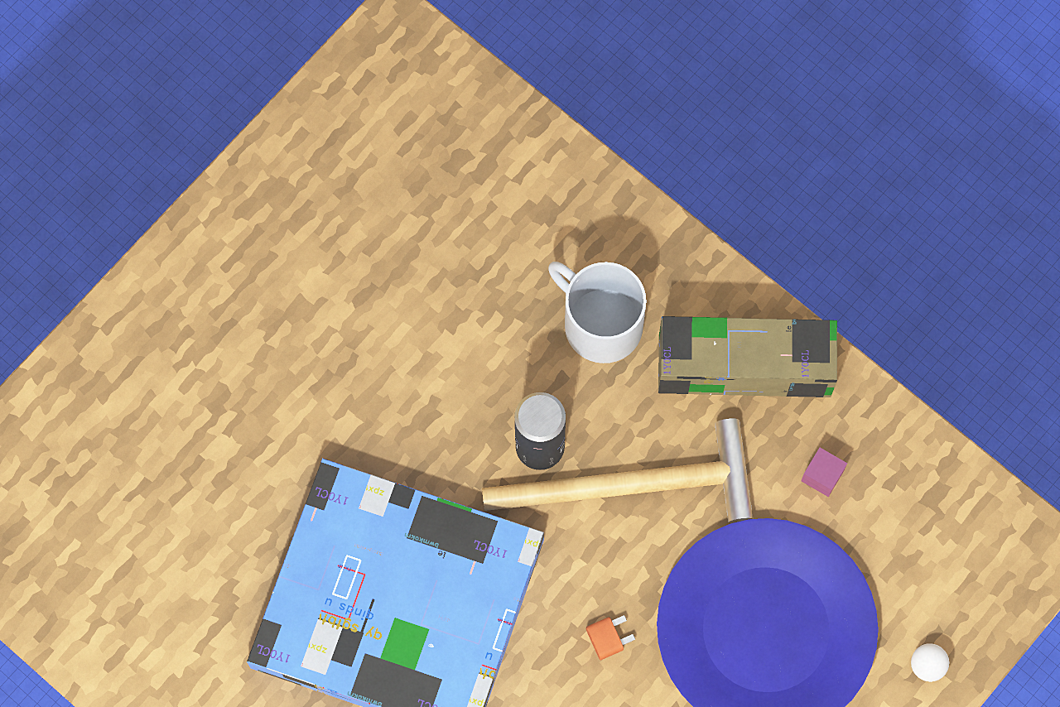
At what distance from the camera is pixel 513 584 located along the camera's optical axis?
2.972 m

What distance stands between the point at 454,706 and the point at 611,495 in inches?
11.25

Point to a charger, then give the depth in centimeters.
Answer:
[607,637], 298.1 centimeters

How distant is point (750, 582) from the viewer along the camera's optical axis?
3.012 meters

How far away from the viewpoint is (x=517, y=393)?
121.01 inches

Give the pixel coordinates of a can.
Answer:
(540, 430)

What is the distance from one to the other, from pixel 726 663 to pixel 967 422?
103.9cm

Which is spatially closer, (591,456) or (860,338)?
(591,456)

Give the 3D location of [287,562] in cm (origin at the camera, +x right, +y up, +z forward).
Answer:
(-25.5, -22.0, 297.9)

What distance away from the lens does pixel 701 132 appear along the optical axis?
403.7 cm

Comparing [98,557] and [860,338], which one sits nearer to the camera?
[98,557]

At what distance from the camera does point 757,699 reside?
2.975 m

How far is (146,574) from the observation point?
3.021m

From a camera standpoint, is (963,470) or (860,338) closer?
(963,470)

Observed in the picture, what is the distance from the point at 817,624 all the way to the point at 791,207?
1.123m

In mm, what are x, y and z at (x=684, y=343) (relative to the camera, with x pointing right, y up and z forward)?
(164, 10, 3012)

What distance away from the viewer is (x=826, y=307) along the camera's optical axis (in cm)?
396.6

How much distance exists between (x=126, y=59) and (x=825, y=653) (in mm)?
1585

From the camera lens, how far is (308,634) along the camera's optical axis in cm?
295.8
